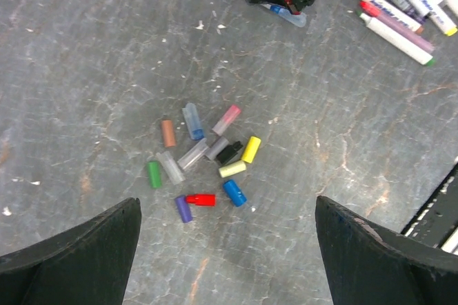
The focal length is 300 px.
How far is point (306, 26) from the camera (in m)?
0.359
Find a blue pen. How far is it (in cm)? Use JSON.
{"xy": [190, 111], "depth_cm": 34.6}
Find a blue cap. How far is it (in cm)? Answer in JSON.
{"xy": [231, 188], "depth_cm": 34.4}
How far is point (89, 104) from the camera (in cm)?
34.8
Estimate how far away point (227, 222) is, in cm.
35.7
